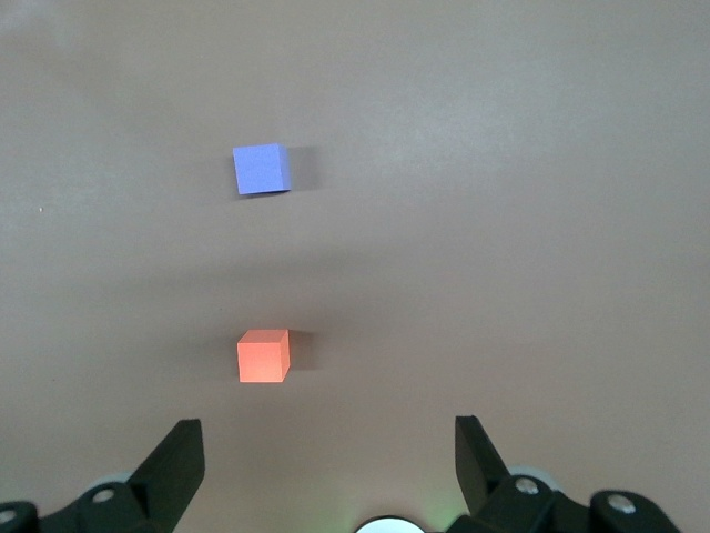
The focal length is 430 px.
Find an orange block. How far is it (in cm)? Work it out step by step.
Pixel: (262, 349)
Edges: (263, 330), (263, 382)
Size in pixels = 382 - 330 = 52 px
True size: about 7.7 cm
Distance = focal length * true size / size in pixels = 430 * 7.7 / 52 = 63.7 cm
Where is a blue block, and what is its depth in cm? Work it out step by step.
Pixel: (260, 166)
Edges: (259, 146), (264, 192)
Size in pixels = sqrt((264 - 259)^2 + (192 - 146)^2) = 46 px
True size: about 6.0 cm
Distance = focal length * true size / size in pixels = 430 * 6.0 / 46 = 56.1 cm
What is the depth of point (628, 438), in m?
0.680
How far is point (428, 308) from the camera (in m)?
0.651
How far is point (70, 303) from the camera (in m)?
0.672
